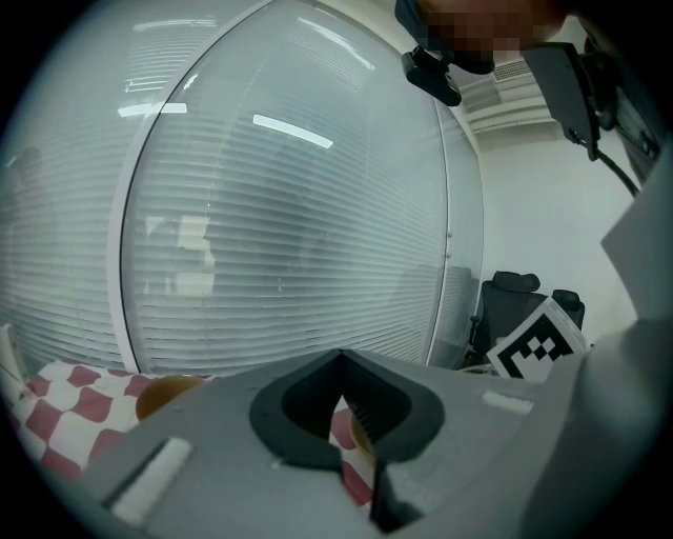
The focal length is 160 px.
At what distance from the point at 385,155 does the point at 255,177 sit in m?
0.393

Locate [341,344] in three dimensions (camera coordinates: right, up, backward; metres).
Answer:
(0.009, -0.206, -0.414)

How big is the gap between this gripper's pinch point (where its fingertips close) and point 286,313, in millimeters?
250

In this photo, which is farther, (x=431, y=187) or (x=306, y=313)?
(x=431, y=187)

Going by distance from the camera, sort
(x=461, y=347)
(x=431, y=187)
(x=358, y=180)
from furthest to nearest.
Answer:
(x=461, y=347), (x=431, y=187), (x=358, y=180)

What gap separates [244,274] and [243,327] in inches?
4.32

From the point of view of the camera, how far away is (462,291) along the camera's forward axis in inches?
36.89

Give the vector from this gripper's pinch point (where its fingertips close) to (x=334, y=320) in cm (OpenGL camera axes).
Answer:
(-1.5, -7.6, -28.4)

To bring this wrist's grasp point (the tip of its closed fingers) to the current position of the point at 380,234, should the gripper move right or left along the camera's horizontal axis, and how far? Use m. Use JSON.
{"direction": "right", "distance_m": 0.114}

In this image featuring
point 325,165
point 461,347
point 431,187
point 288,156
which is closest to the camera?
point 288,156

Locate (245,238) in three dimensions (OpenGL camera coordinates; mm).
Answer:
(-172, 59, -269)

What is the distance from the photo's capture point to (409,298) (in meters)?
0.558

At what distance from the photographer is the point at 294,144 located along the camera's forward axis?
0.941ft

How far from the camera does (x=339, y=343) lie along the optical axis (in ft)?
1.345

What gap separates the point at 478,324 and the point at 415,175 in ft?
4.945

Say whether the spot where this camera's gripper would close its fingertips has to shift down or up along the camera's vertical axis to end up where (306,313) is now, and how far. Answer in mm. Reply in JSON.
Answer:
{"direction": "down", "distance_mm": 45}

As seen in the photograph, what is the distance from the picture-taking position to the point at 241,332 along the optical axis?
11.02 inches

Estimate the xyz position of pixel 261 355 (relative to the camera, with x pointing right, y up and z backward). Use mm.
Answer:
(-168, -187, -304)

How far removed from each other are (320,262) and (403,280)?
319mm

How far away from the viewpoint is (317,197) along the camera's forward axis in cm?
33.2

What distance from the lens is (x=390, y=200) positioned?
1.480 feet

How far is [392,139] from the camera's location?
43.6 centimetres

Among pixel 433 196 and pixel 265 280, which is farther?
pixel 433 196

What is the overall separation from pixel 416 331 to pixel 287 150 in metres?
0.771

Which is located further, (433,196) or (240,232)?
(433,196)

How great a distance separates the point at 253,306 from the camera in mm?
290

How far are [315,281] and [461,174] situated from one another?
3.922 ft
